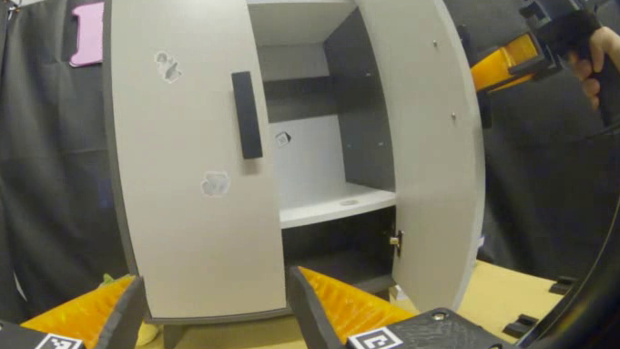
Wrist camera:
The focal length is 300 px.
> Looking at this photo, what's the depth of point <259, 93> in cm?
Around 45.7 cm.
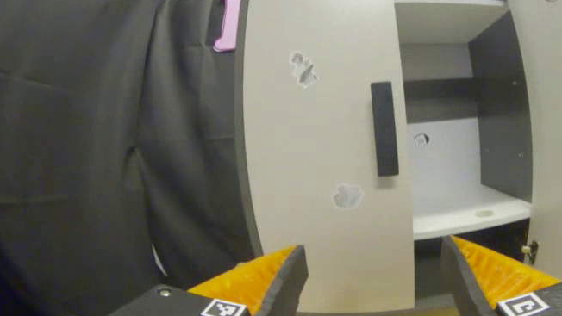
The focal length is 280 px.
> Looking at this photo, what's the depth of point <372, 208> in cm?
Around 41.2 cm.
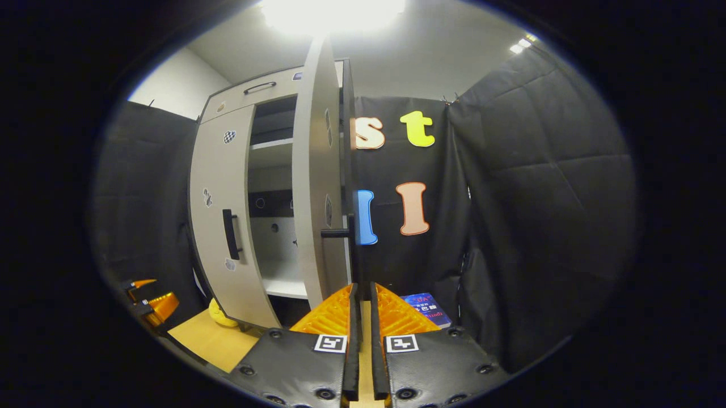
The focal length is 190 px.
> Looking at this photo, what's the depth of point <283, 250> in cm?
Around 68.1 cm.
